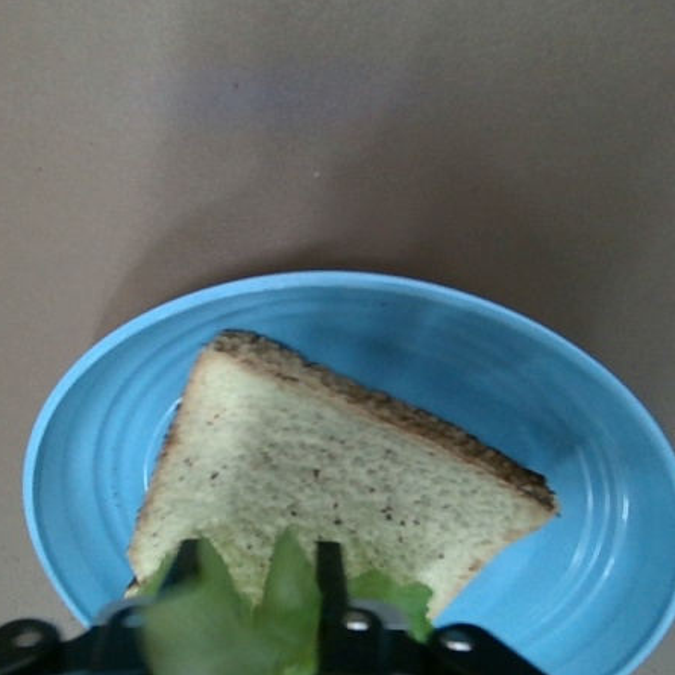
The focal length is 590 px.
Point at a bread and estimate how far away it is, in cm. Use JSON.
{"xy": [276, 443], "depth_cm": 16.6}
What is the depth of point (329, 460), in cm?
16.5
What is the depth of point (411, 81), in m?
0.133
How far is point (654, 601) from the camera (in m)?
0.176
